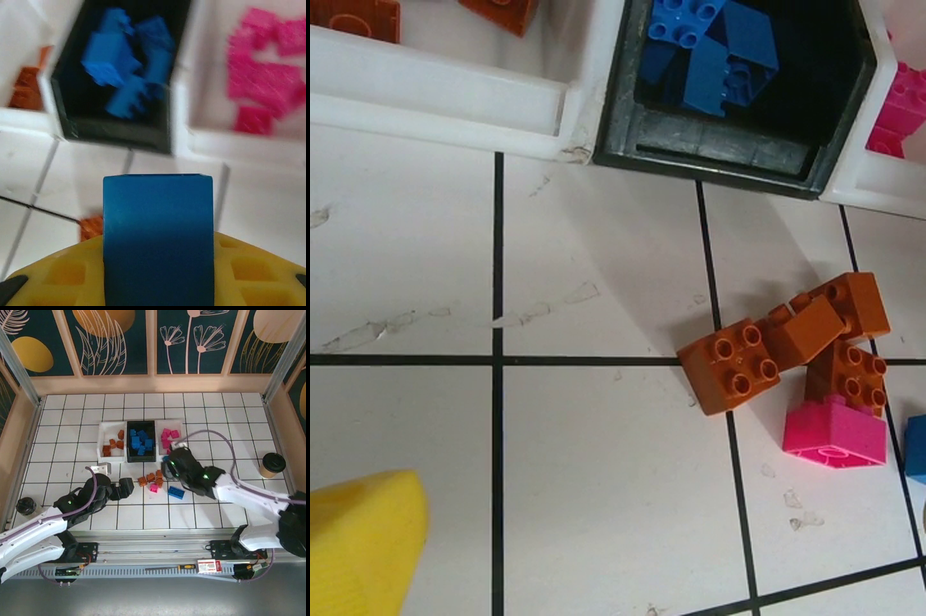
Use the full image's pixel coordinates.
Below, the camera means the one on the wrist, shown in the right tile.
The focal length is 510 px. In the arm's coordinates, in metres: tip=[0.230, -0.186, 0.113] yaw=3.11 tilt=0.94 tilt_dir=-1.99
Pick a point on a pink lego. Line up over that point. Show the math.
Pink lego: pixel (836, 430)
Spot straight below the gripper: (537, 503)
Error right in the image ≈ 0.114 m
Error up in the image ≈ 0.030 m
Image right, in the arm's axes = (cos(yaw), sin(yaw)) = (cos(3.11), sin(3.11)) = (-1.000, 0.032)
Image up, in the arm's axes = (-sin(yaw), cos(yaw)) = (-0.032, -1.000)
Move = error right × image right + error up × image up = 0.114 × (-1.000, 0.032) + 0.030 × (-0.032, -1.000) = (-0.115, -0.026) m
New position = tip + move = (0.230, -0.186) + (-0.115, -0.026) = (0.115, -0.212) m
Length of the move = √((-0.115)² + (-0.026)²) = 0.118 m
Lined up to begin with (within 0.02 m)? 0.118 ≥ 0.02, so no
